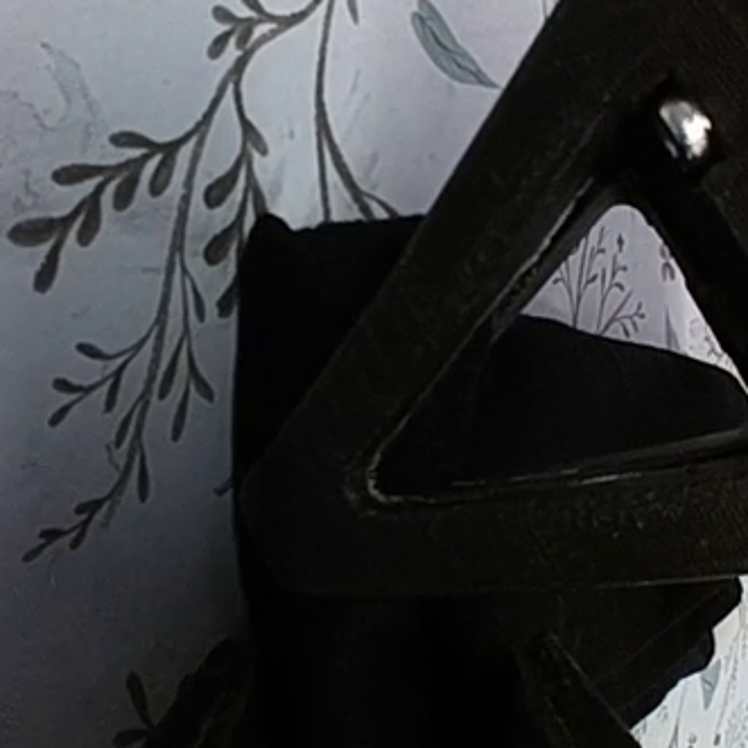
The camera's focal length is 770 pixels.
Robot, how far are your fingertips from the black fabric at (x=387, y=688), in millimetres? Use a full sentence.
The Euclidean distance from the gripper fingertips to the black fabric at (x=387, y=688) is 5 mm.
